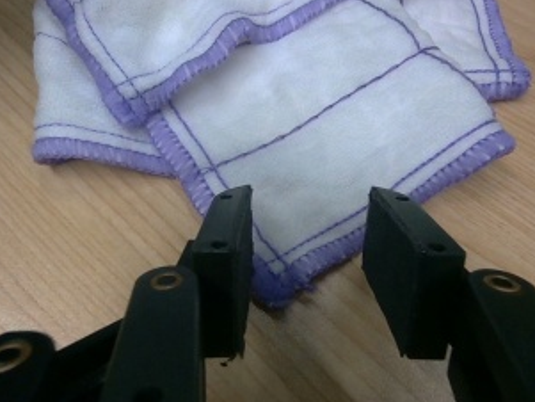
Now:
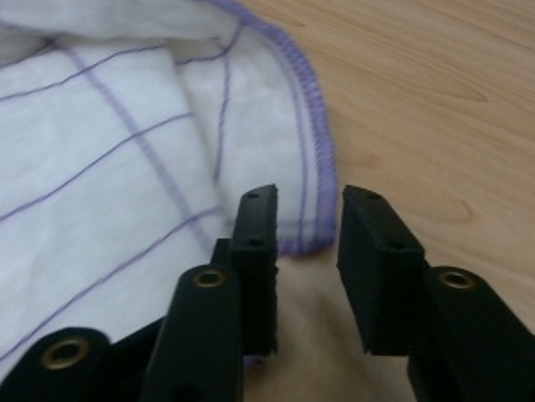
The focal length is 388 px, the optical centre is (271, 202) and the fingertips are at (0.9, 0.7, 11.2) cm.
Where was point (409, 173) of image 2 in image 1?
out of view
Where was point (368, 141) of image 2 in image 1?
[533, 42]
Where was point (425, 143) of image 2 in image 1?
out of view
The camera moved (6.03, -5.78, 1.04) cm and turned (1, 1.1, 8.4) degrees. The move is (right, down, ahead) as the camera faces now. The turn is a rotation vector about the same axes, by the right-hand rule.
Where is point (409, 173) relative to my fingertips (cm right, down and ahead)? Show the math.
Match in image 1: out of view, so can't triangulate
Depth ≈ 15.3 cm
Right of the camera = (x - centre x) * depth / focal length = (409 - 271) * 15.3 / 388 = 5.4 cm
Down from the camera = (y - centre y) * depth / focal length = (173 - 202) * 15.3 / 388 = -1.1 cm
Offset = (right, down, depth) - fingertips = (5.4, -1.1, 15.3) - (0.9, 0.7, 11.2) = (4.5, -1.8, 4.1) cm
Would closing now pinch that exact spot? no
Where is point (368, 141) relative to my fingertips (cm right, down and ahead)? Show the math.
Match in image 1: (533, 42)
Lens distortion: small
Corrected for the turn = (533, 42) rotated by (-1, -1.1, -8.4) degrees = (495, 17)
Parallax in x = 495 - 368 = 127 px
Pixels from centre = 495 - 271 = 224 px
Depth = (focal length * move right - pixels from centre * move ahead) / parallax = (388 * 6.03 - 224 * 1.04) / 127 = (2339.64 - 232.96) / 127 = 2106.68 / 127 = 16.6 cm
Right of the camera = (x - centre x) * depth / focal length = (368 - 271) * 16.6 / 388 = 4.2 cm
Down from the camera = (y - centre y) * depth / focal length = (141 - 202) * 16.6 / 388 = -2.6 cm
Offset = (right, down, depth) - fingertips = (4.2, -2.6, 16.6) - (0.9, 0.7, 11.2) = (3.3, -3.3, 5.4) cm
Would closing now pinch that exact spot? no
